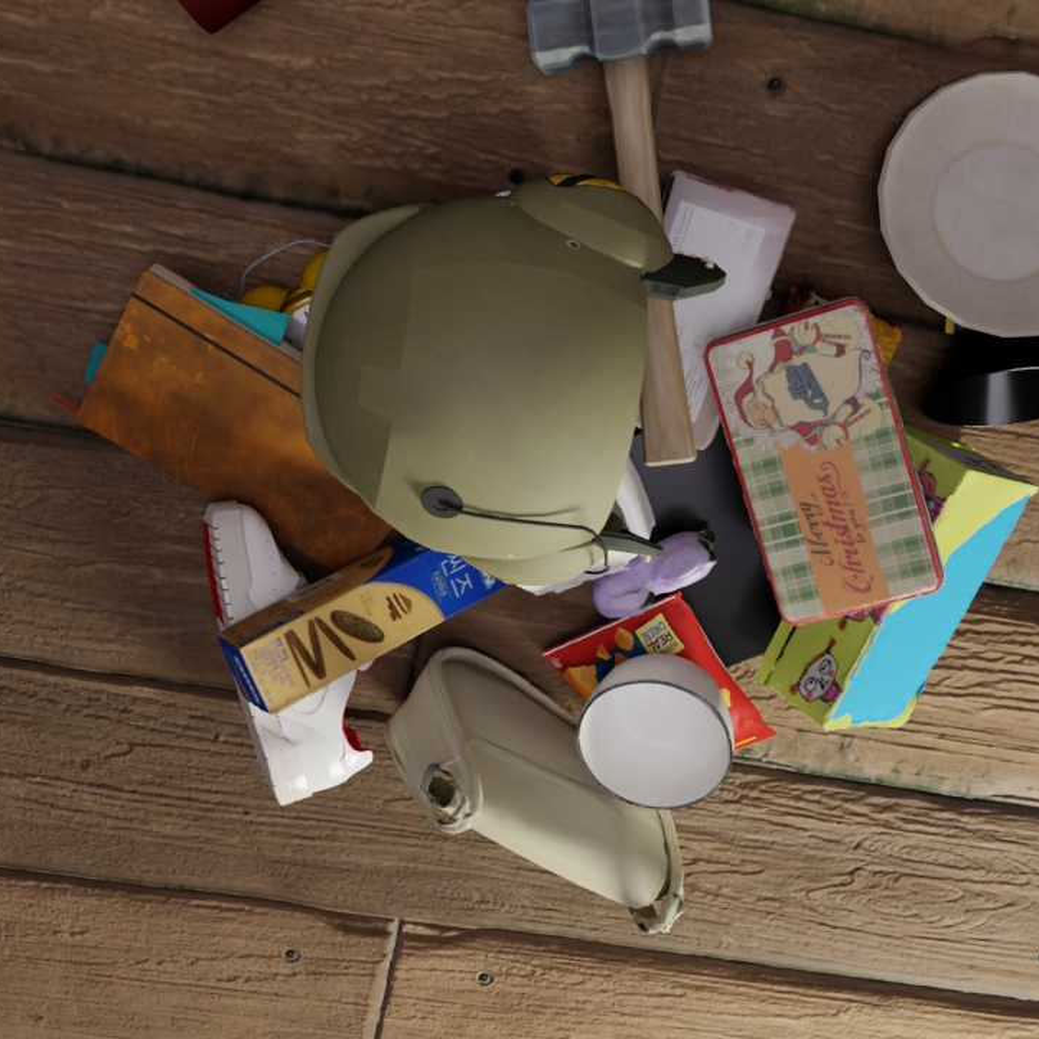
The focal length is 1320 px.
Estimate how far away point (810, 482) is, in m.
0.87
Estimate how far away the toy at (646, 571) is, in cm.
98.2
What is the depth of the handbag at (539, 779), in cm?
100.1
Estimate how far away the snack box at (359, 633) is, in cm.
95.4
